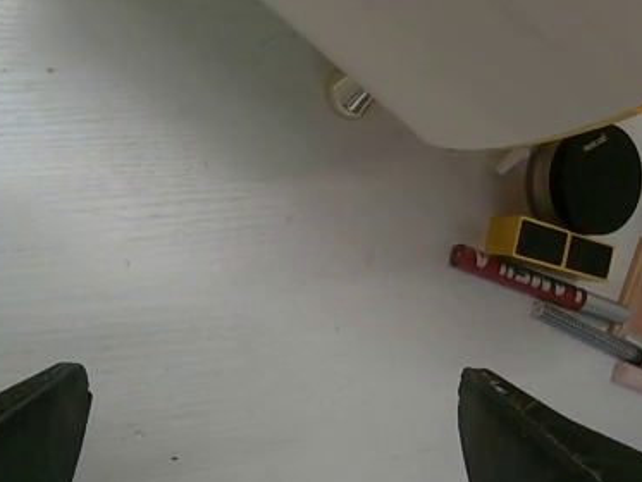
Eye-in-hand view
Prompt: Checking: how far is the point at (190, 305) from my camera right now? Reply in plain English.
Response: From the lens, the point at (190, 305) is about 30.9 cm away.

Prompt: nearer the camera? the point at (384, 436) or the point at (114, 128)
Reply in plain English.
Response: From the camera's viewpoint, the closer of the point at (384, 436) and the point at (114, 128) is the point at (114, 128).

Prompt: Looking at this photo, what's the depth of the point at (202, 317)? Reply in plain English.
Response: From the lens, the point at (202, 317) is about 31.2 cm away.

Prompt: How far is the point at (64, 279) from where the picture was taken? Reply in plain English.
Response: The point at (64, 279) has a depth from the camera of 28.5 cm.

